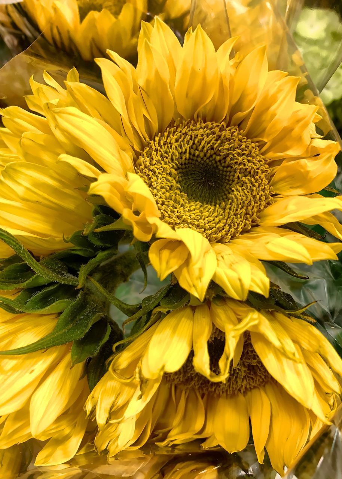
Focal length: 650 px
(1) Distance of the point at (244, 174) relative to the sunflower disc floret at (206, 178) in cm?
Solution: Just about 1.8 cm.
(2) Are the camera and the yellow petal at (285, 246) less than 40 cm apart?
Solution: Yes.
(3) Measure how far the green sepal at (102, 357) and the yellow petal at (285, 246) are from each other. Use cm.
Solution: Close to 10.2 cm.
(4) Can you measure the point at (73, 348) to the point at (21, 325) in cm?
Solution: Approximately 2.6 cm.
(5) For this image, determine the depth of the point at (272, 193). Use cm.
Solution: Approximately 29.5 cm.
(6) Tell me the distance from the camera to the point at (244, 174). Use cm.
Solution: About 30.0 cm.
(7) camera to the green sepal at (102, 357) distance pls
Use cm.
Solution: Its depth is about 29.8 cm.
